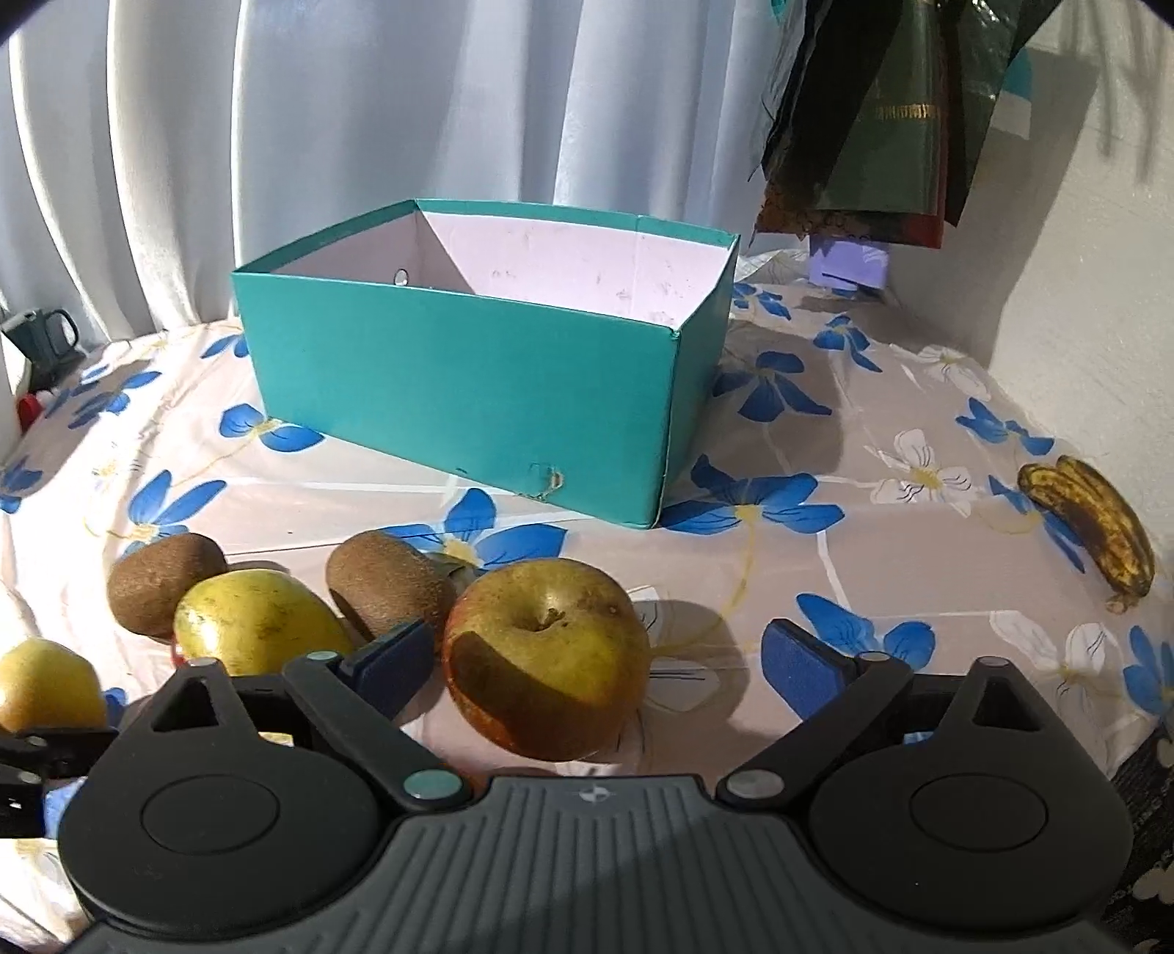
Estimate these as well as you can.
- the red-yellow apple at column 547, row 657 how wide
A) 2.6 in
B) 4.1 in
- A)
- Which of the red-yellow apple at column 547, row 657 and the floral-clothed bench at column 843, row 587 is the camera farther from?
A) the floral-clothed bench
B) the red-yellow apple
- A)
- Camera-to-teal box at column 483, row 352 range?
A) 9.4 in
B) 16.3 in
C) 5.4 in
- A)
